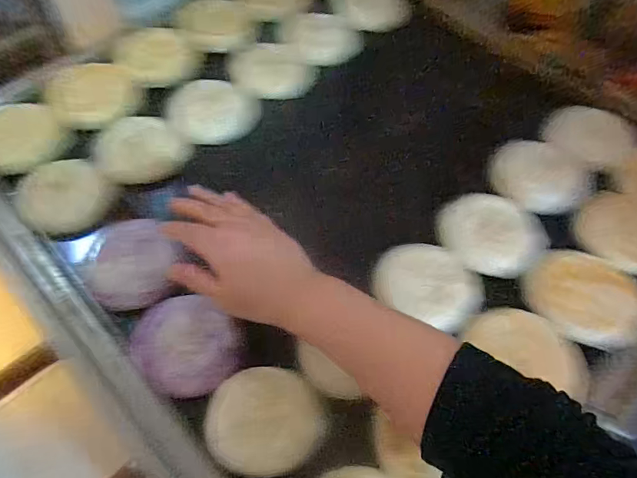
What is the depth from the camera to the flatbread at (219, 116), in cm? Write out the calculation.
Edges: (164, 112), (261, 112)
True size across the view ≈ 13.3 cm
Size in pixels = 261 - 164 = 97 px
Focal length ≈ 430 px
Distance from the camera = focal length * true size / size in pixels = 430 * 13.3 / 97 = 59.0 cm
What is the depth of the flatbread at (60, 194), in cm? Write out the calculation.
Edges: (13, 198), (117, 198)
True size across the view ≈ 12.0 cm
Size in pixels = 117 - 13 = 104 px
Distance from the camera = focal length * true size / size in pixels = 430 * 12.0 / 104 = 49.6 cm
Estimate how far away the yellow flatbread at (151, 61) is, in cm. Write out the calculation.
Edges: (112, 57), (203, 57)
True size across the view ≈ 12.9 cm
Size in pixels = 203 - 112 = 91 px
Distance from the camera = focal length * true size / size in pixels = 430 * 12.9 / 91 = 61.0 cm
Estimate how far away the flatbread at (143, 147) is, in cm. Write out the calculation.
Edges: (92, 151), (193, 151)
True size across the view ≈ 12.8 cm
Size in pixels = 193 - 92 = 101 px
Distance from the camera = focal length * true size / size in pixels = 430 * 12.8 / 101 = 54.5 cm
